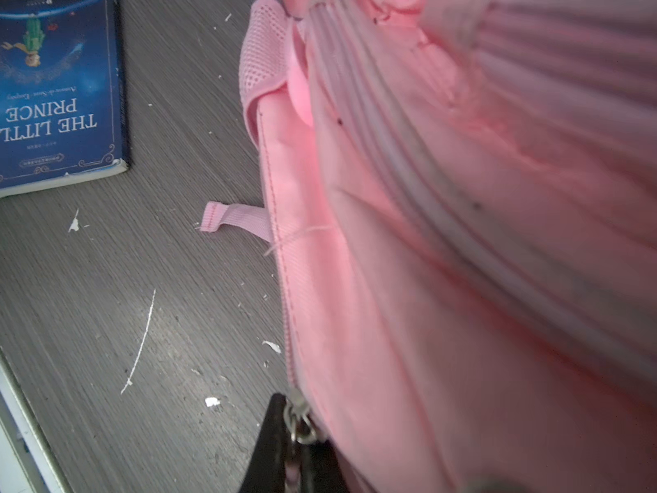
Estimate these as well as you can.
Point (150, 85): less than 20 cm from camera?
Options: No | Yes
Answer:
No
